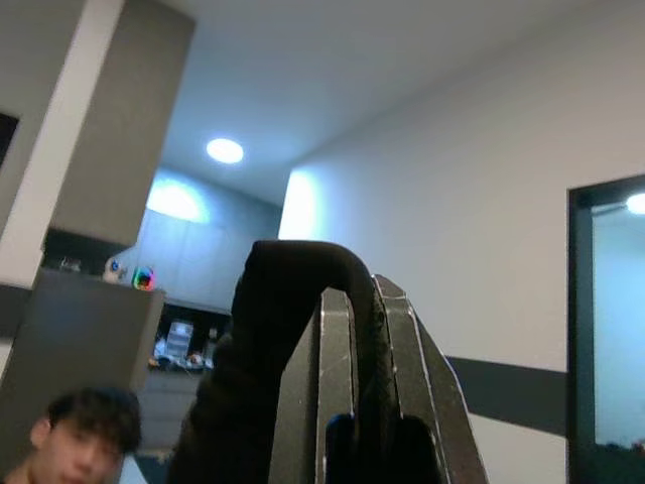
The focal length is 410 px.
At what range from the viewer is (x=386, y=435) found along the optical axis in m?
0.07

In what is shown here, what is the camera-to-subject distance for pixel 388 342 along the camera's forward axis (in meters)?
0.08

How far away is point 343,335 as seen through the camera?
0.264 ft

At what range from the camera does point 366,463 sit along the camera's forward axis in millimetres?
75

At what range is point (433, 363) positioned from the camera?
2.97 inches

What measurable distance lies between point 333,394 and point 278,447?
0.038 ft

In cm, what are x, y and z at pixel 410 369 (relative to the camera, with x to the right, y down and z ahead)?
(1.5, 2.3, 7.3)

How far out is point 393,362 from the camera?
7.5 cm

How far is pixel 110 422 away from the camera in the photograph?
2.636ft

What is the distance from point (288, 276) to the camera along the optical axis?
0.12 metres

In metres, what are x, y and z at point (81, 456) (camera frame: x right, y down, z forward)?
(-0.453, 0.401, 0.765)

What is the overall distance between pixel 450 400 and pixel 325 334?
0.084 feet

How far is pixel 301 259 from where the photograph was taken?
0.12 meters

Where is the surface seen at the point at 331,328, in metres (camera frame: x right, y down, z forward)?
(0.001, 0.017, 0.082)
